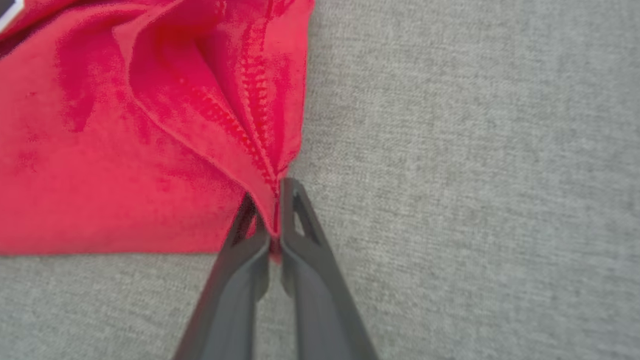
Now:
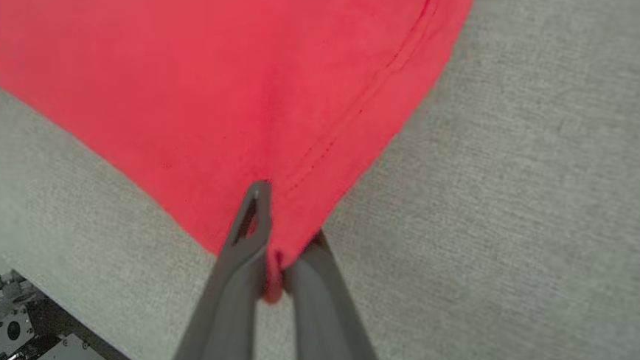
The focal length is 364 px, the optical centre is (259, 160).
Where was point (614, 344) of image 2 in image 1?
out of view
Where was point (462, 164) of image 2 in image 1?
[554, 244]
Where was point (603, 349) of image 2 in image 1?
out of view
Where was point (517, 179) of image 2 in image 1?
out of view
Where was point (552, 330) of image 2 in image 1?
out of view
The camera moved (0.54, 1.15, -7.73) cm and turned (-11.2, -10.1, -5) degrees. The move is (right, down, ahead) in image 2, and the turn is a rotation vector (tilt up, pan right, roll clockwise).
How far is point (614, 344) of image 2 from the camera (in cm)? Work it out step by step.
In image 1: out of view, so can't triangulate
Estimated depth ~ 13.6 cm
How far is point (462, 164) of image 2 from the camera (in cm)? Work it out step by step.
In image 1: (554, 244)
Lens distortion: too large to triangulate
Estimated depth ~ 16.5 cm
